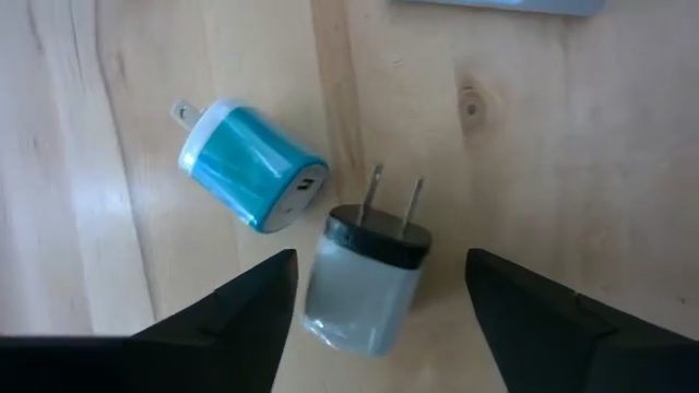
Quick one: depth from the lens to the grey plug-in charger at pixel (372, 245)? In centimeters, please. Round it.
9 centimeters from the camera.

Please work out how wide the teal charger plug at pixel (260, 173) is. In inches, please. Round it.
Something like 1 inch.

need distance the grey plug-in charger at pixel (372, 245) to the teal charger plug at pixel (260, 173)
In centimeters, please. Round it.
About 4 centimeters.

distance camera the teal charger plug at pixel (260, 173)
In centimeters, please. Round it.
About 10 centimeters from the camera.

